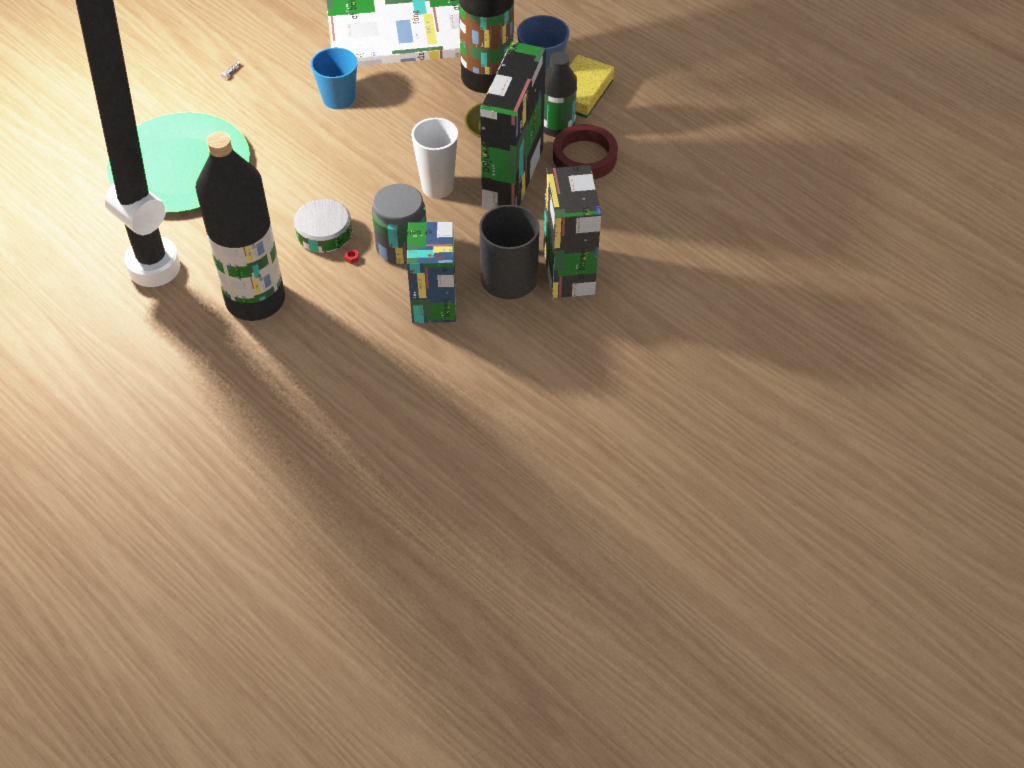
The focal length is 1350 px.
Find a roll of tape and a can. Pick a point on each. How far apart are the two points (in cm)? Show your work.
Roll of tape: pixel (590, 136), depth ≈ 215.9 cm
Can: pixel (323, 225), depth ≈ 200.8 cm
Difference in the image plane ≈ 43.7 cm
Depth difference = 215.9 − 200.8 = 15.1 cm
Total distance = √(difference in the image plane² + depth difference²) = √(43.7² + 15.1²) = 46.2 cm
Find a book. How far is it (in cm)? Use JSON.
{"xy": [395, 29], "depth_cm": 230.4}
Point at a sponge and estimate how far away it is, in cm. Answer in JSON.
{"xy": [590, 83], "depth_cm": 220.5}
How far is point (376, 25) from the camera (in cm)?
231.0
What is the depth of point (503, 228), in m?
1.966
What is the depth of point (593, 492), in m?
1.772
